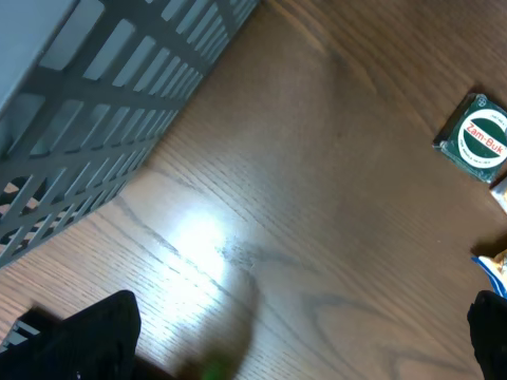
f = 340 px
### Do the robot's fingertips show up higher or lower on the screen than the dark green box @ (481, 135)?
lower

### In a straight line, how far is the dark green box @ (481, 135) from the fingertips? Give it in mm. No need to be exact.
302

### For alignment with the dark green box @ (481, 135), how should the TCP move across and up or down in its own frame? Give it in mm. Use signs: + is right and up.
[172, -24]

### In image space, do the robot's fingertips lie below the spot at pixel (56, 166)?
yes

